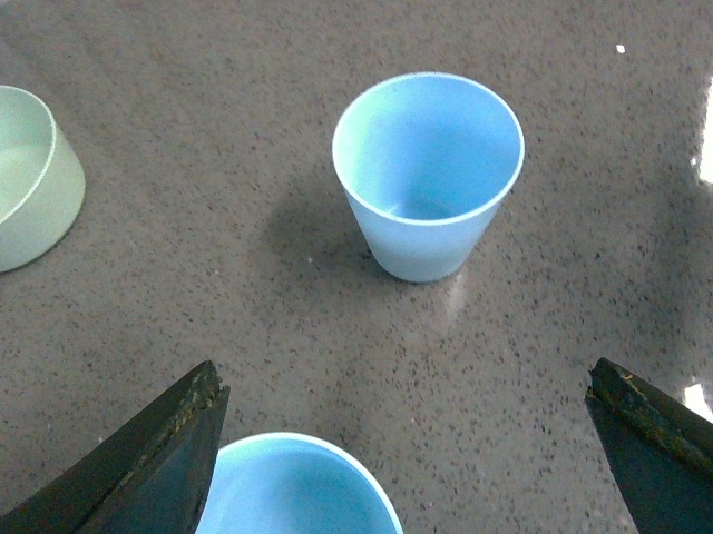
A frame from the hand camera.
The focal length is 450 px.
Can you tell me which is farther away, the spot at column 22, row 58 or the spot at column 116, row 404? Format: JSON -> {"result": "spot at column 22, row 58"}
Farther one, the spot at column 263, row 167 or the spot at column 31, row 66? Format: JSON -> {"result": "spot at column 31, row 66"}
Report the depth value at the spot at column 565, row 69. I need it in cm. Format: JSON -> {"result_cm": 29.2}
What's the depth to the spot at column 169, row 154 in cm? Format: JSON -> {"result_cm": 29.5}
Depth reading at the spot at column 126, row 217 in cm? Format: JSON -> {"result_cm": 27.7}
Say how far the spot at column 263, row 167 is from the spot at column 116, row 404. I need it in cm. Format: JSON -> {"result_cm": 16.0}
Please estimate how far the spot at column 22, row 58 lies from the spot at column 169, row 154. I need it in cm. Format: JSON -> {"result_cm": 17.6}
